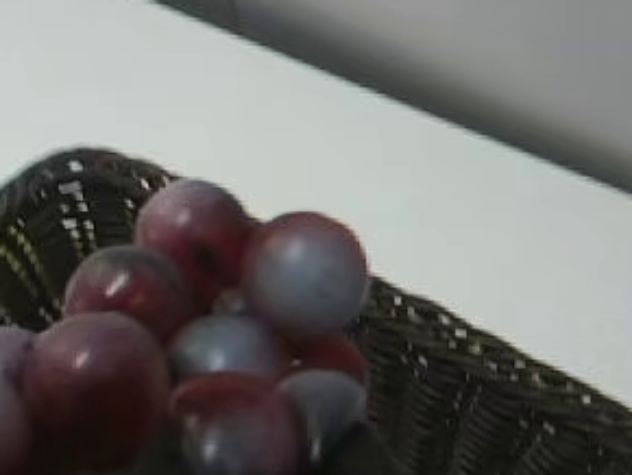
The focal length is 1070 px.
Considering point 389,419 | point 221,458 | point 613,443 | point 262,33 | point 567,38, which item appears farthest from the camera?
point 262,33

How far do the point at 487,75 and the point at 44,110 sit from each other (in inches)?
8.31

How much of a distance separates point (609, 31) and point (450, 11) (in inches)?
2.91

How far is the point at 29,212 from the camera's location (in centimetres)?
39.7

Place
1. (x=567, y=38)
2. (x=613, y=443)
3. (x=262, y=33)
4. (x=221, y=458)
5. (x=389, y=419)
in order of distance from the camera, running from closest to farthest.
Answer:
(x=221, y=458), (x=613, y=443), (x=389, y=419), (x=567, y=38), (x=262, y=33)

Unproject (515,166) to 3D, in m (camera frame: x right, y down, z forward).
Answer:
(0.086, -0.030, 0.466)

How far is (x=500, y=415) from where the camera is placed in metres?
0.361

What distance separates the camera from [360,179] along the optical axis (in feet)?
1.561

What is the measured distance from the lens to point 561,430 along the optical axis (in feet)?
1.140

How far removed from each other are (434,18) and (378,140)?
2.38 inches

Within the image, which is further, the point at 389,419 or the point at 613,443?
the point at 389,419

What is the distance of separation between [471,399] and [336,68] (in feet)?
0.801

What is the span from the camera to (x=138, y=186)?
1.279 feet

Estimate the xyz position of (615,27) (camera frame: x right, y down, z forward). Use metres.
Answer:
(0.119, -0.083, 0.436)

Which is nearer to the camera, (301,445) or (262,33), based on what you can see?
(301,445)

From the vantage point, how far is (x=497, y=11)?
18.29 inches

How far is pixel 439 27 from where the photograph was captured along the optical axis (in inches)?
19.35

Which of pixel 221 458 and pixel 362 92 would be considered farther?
pixel 362 92

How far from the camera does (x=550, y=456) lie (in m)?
0.355

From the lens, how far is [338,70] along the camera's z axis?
0.559 m

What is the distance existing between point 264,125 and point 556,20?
0.448ft

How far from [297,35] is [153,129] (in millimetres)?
100

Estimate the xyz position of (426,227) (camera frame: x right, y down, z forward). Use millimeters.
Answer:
(47, -4, 457)
